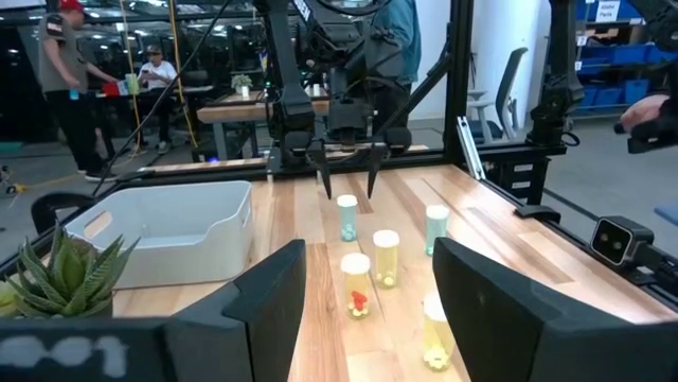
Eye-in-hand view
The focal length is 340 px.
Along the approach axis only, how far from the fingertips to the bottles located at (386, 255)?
22.2 centimeters.

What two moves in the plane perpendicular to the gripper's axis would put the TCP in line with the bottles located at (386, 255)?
Right by 3.6 centimeters and down by 12.9 centimeters.

